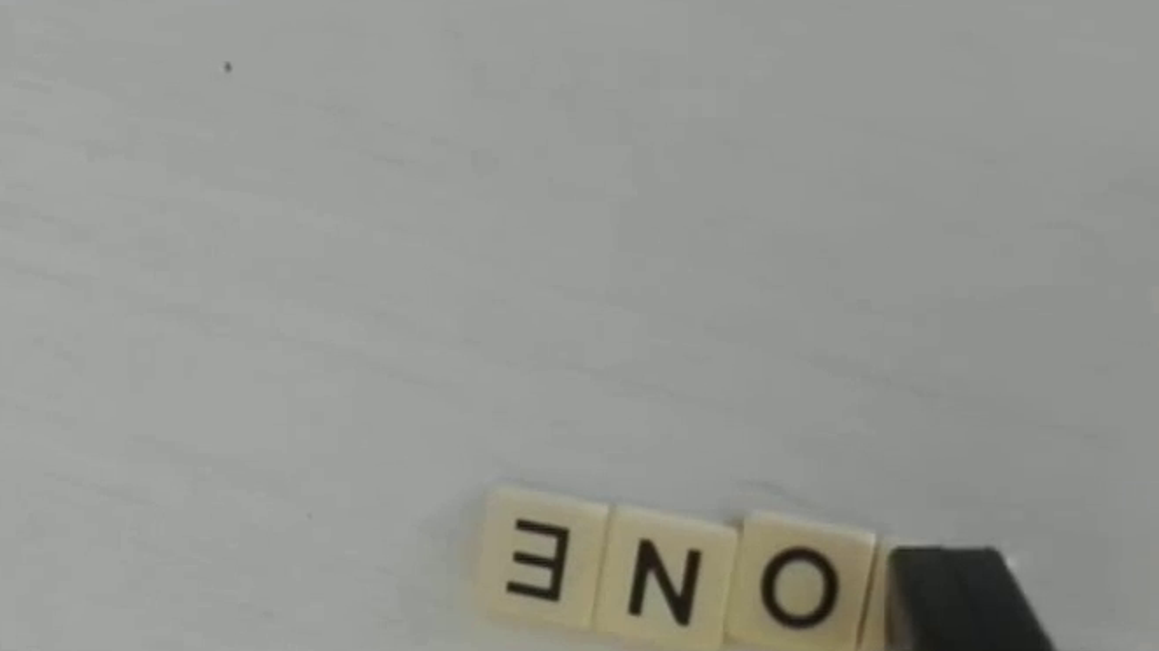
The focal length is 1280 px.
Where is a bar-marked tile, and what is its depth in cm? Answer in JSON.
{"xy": [541, 531], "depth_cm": 18.9}
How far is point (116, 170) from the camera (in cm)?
19.0
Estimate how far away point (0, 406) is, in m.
0.199
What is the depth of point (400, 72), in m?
0.181
